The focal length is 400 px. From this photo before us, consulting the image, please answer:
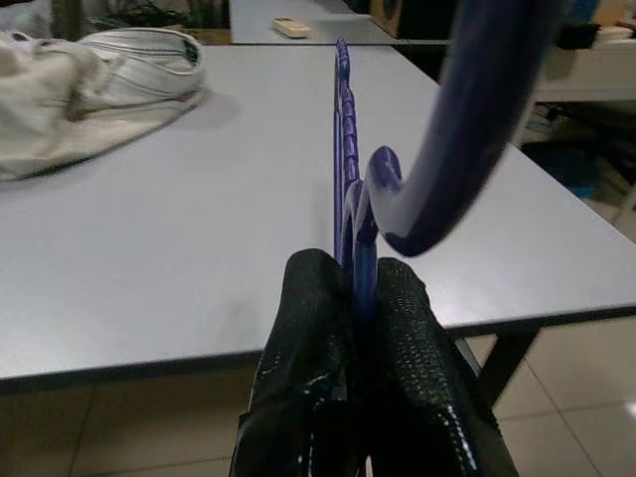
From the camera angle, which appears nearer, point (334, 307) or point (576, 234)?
point (334, 307)

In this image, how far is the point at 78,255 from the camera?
0.287 m

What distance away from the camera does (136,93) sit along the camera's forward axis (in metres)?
0.444

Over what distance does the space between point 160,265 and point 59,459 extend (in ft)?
2.620

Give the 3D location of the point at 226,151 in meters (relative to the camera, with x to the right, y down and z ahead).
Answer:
(-0.098, -0.088, 0.426)

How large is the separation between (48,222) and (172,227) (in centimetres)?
9.6

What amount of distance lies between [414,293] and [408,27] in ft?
2.948

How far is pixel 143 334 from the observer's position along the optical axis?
0.241 m

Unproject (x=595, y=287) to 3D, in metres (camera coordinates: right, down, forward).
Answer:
(0.206, 0.039, 0.298)

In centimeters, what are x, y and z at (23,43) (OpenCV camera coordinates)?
(-29.5, -19.2, 40.1)

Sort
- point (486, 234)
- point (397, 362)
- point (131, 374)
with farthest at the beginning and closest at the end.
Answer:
1. point (486, 234)
2. point (131, 374)
3. point (397, 362)

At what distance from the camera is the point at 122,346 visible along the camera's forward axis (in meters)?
0.234

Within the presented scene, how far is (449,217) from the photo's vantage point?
54 mm

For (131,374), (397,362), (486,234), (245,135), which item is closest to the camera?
(397,362)

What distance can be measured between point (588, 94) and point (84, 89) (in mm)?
1056

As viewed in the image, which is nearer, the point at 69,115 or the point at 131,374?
the point at 131,374

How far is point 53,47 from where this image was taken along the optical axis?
413 millimetres

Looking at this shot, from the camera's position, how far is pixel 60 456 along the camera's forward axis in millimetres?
818

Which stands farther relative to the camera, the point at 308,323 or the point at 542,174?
the point at 542,174

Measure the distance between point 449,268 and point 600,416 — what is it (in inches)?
35.56

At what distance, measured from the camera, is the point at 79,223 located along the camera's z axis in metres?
0.315

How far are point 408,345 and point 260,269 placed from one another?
0.233m

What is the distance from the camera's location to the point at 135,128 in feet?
1.424
